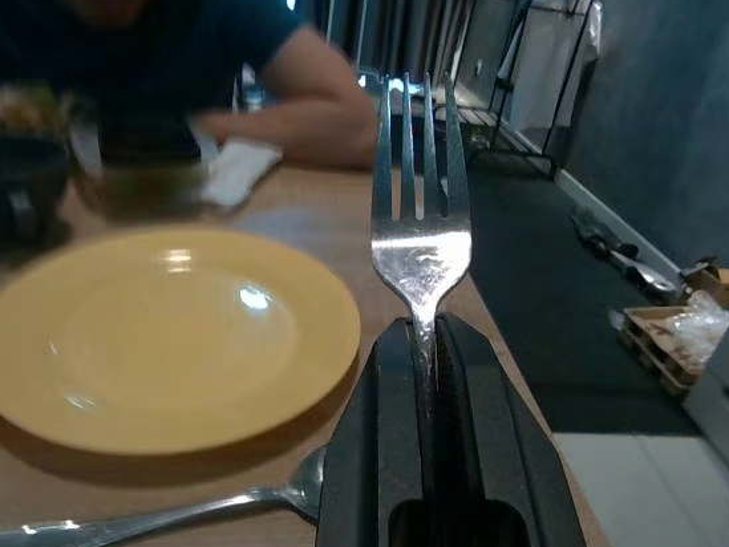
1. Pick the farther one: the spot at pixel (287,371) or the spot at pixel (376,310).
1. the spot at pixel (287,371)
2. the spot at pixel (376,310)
2.
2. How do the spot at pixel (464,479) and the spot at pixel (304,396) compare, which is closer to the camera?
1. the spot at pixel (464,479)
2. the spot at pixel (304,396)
1.
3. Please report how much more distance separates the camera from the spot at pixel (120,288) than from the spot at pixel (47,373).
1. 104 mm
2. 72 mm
2.
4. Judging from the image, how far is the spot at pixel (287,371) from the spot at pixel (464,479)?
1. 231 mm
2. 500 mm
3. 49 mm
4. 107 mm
1.
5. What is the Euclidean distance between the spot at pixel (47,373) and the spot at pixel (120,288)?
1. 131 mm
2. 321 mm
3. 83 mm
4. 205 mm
3.
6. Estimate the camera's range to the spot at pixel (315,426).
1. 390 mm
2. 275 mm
2.
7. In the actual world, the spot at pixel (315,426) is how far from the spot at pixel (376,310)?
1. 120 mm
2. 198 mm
1.
